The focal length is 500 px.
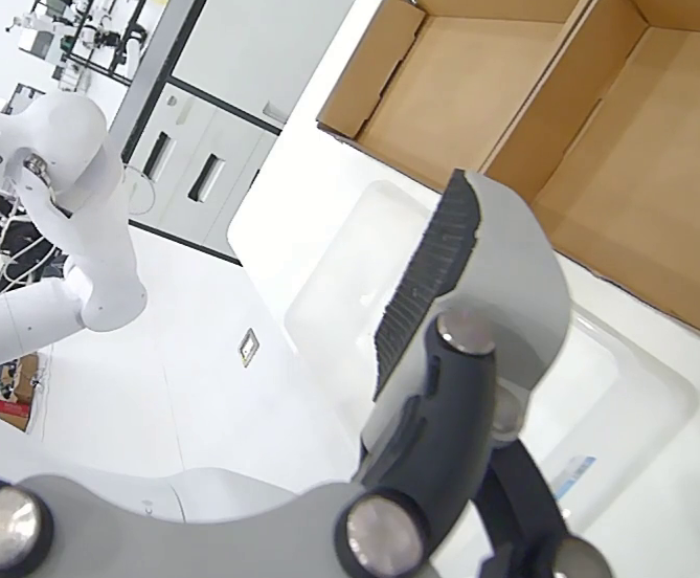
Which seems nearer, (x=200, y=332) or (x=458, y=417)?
(x=458, y=417)

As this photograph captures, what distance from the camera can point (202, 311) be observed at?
10.278 feet

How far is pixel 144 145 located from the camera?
39.65 inches

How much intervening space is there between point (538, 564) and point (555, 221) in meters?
0.45

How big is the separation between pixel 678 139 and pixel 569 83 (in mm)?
94

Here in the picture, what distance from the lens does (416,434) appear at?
0.07 meters

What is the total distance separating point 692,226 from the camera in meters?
0.42

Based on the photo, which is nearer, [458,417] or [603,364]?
[458,417]

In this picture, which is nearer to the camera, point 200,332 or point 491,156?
point 491,156

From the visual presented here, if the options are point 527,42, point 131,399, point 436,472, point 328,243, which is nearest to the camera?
point 436,472

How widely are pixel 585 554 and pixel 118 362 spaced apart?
417.0 centimetres

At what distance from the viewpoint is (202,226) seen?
120.8 cm

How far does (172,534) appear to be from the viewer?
2.35 inches

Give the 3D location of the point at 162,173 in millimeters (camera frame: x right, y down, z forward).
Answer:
(-429, -252, 1067)

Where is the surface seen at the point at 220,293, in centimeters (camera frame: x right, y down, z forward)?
(-80.6, 5.4, 302.7)

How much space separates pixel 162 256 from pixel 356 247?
356.1 centimetres

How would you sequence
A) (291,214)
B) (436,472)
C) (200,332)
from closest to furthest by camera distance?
(436,472)
(291,214)
(200,332)

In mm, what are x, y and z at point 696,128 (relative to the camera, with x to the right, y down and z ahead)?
(257, -120, 428)

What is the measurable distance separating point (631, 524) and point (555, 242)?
0.691 feet

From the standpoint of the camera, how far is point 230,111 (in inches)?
43.15

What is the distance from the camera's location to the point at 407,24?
701 millimetres

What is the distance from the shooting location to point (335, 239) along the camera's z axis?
2.410ft

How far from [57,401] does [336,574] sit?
5.03 metres
